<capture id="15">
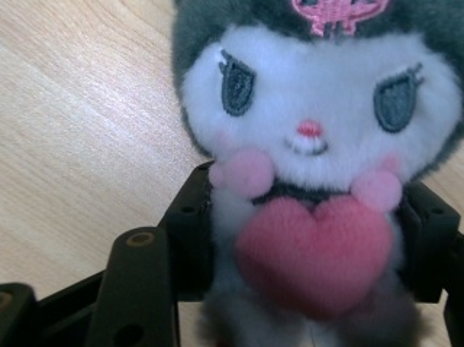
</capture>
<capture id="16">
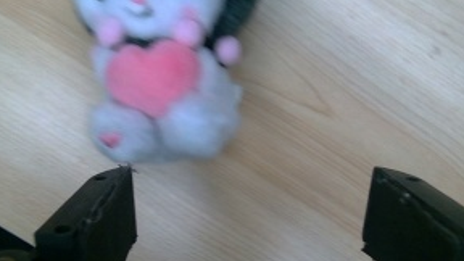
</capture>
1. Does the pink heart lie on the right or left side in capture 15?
Right.
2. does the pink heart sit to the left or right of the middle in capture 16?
Left.
